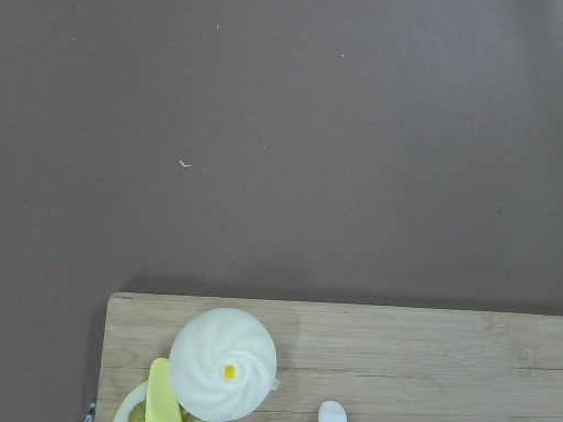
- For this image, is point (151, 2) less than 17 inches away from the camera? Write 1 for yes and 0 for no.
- 1
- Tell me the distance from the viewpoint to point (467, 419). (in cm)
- ~32.9 centimeters
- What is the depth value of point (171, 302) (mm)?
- ~304 millimeters
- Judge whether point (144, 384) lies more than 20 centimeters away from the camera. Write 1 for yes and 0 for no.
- 1
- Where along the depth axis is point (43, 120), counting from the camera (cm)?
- ~31.5 centimeters
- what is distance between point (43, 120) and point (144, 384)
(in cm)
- ~16.9 centimeters
